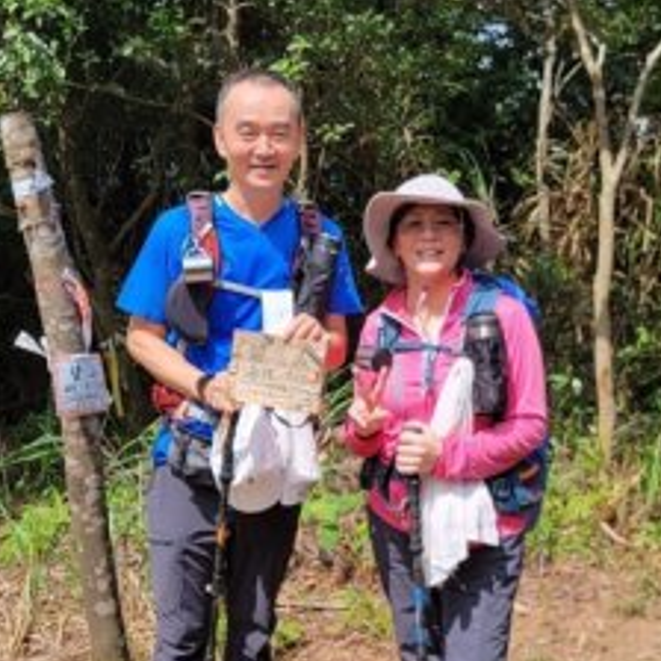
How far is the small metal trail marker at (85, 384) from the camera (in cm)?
343.2
